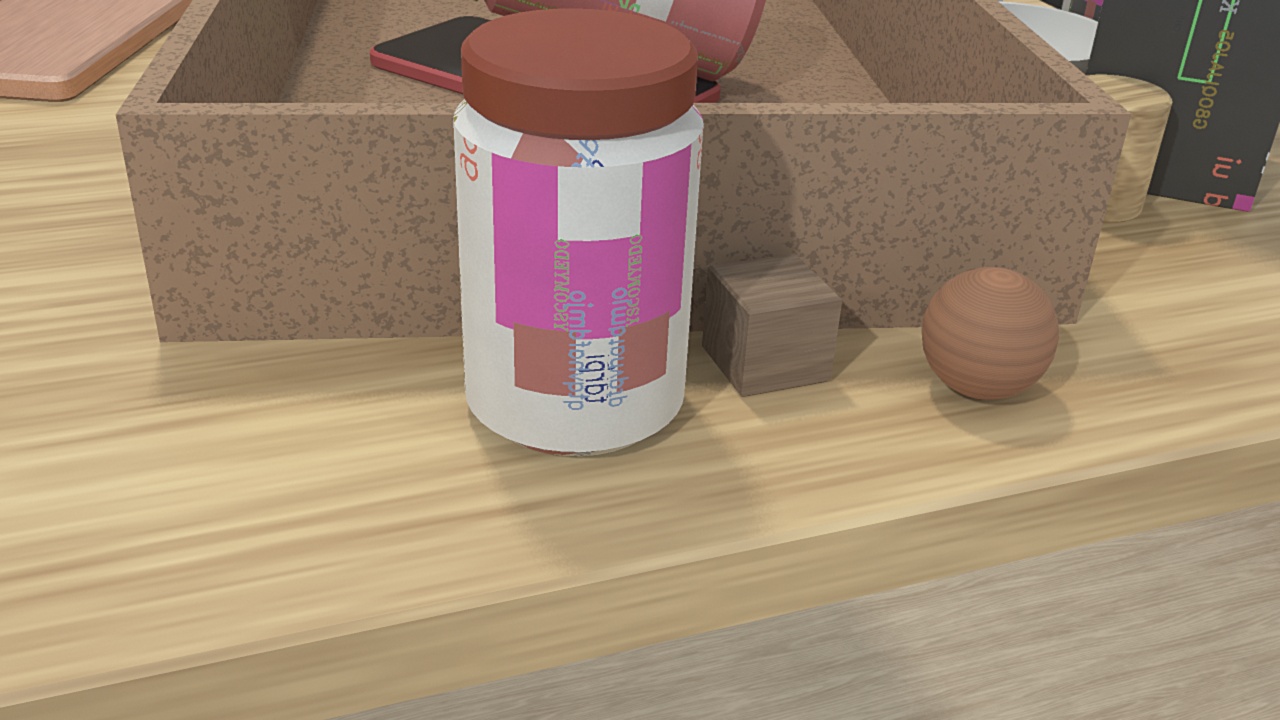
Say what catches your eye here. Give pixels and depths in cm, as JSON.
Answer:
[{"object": "block", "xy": [770, 324], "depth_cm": 36.4}]

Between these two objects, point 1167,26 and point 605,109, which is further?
point 1167,26

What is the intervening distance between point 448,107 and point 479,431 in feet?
0.312

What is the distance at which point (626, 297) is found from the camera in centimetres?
31.6

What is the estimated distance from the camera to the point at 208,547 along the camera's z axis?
309 millimetres

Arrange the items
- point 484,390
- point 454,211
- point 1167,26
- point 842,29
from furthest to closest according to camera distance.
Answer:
point 842,29 > point 1167,26 > point 454,211 > point 484,390

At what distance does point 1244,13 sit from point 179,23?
0.387 meters

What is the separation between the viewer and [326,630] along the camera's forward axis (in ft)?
0.944

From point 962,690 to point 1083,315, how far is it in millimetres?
1151

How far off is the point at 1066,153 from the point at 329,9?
1.428 ft

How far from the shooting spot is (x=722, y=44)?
1.780ft

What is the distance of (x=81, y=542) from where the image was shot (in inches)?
12.16

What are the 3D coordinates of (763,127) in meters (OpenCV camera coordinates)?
(0.037, -0.069, 0.371)

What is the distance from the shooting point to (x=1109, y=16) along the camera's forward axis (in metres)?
0.486

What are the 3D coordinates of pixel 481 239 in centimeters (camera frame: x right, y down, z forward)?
(-4.0, -3.1, 31.6)

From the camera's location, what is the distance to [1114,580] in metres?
1.654

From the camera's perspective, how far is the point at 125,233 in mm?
450

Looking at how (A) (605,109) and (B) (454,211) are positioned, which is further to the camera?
(B) (454,211)
